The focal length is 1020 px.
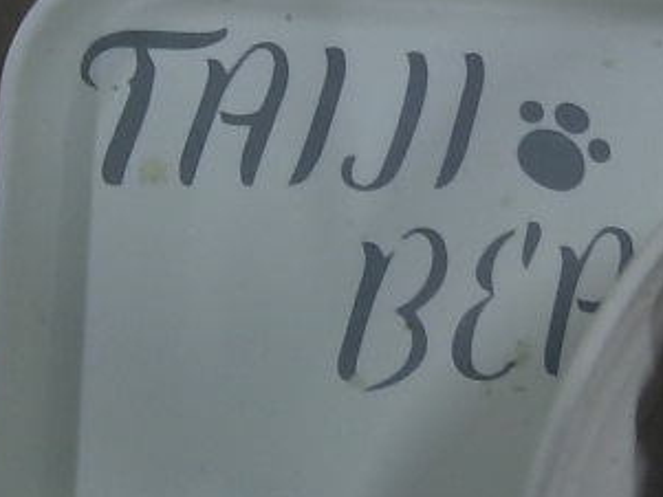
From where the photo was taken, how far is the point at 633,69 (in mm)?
216

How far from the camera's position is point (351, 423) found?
0.645ft

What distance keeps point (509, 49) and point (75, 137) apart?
90 mm

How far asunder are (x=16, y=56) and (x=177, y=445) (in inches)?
3.03

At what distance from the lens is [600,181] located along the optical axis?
0.21m

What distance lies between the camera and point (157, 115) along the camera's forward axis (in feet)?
0.66

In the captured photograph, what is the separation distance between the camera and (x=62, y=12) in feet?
0.65

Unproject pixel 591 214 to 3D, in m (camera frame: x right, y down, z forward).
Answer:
(0.054, -0.007, 0.210)

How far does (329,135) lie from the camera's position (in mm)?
205

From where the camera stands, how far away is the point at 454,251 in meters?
0.20

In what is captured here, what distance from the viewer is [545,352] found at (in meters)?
0.20

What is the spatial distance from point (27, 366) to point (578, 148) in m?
0.12

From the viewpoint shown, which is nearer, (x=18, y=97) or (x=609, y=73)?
(x=18, y=97)

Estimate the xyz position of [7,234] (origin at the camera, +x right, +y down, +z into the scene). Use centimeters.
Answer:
(-5.8, -0.3, 19.2)

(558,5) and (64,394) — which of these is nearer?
(64,394)

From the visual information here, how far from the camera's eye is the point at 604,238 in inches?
8.25

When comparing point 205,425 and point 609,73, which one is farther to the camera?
point 609,73

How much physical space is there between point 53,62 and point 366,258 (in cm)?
7.0

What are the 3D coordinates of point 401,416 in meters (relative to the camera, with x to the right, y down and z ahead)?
(0.014, 0.032, 0.198)

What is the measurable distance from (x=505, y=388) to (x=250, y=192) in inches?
2.48

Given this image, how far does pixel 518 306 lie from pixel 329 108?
0.06m
